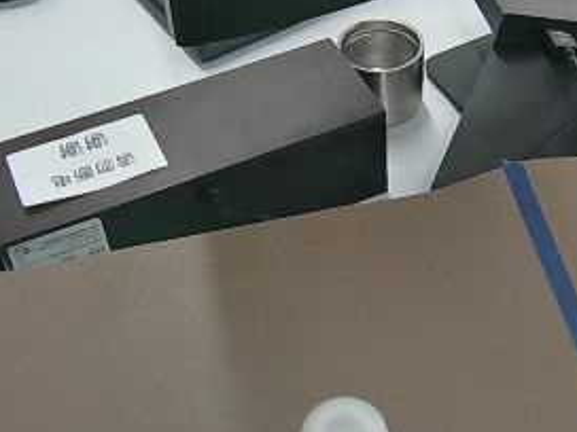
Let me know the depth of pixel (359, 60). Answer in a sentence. Relative to the camera, pixel (359, 60) sits at a depth of 65.7 centimeters.
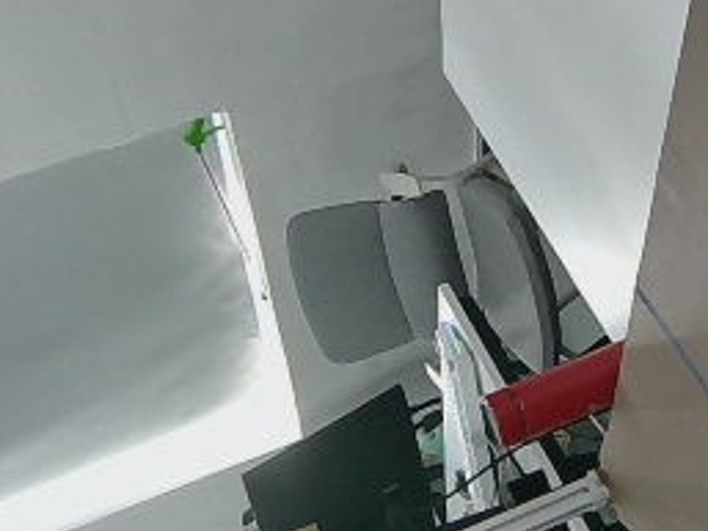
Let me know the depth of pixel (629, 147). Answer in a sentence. Relative to the camera, pixel (629, 147) sits at a depth of 135.2 centimeters.
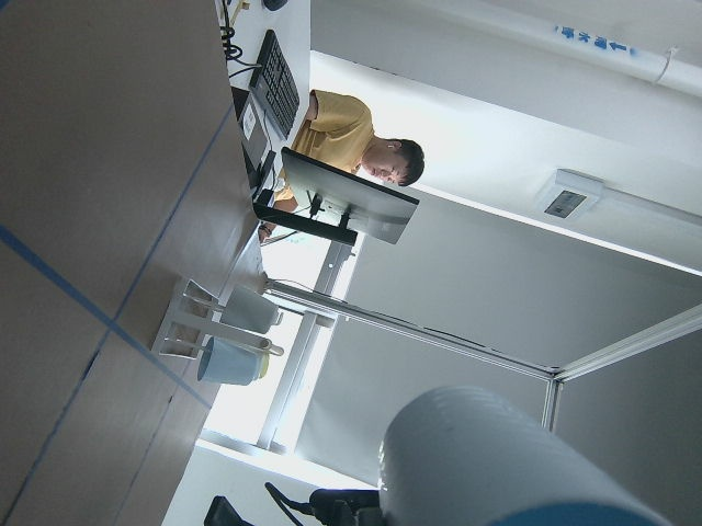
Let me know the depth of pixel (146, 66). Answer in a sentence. Relative to the camera, pixel (146, 66) sits at a depth of 54.2 centimeters.
